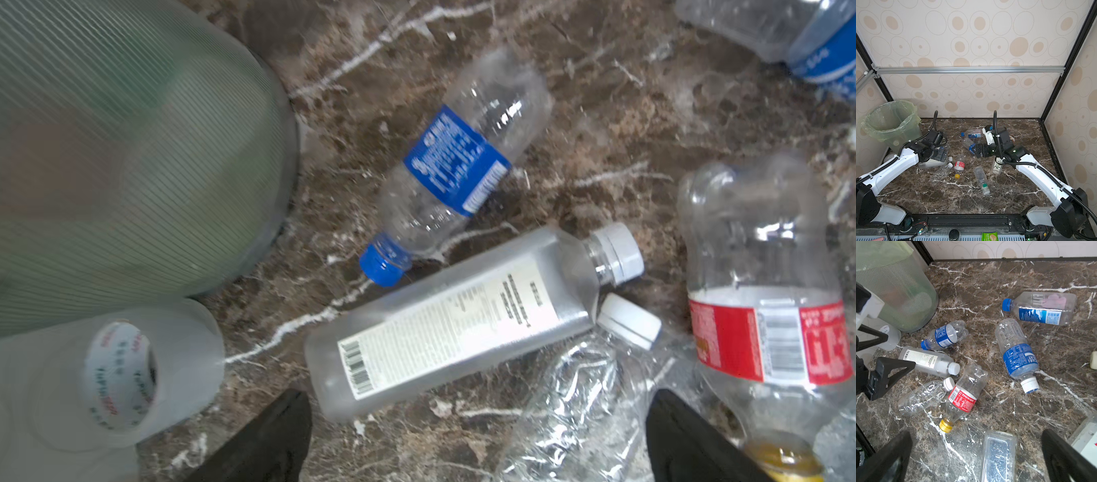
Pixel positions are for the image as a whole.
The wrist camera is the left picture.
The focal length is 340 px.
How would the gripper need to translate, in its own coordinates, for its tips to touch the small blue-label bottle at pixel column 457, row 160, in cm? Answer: left 0.9 centimetres, up 2.9 centimetres and forward 12.4 centimetres
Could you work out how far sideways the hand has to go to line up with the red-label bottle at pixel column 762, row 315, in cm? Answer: right 13.1 centimetres
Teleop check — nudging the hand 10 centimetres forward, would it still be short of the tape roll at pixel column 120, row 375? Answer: yes
